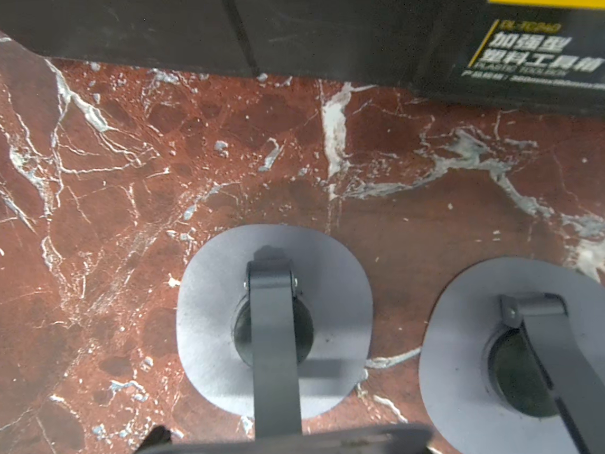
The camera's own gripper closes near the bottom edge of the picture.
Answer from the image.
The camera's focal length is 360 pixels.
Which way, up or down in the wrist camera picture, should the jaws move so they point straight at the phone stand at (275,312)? up
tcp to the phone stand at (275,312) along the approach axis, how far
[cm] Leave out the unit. 3.4
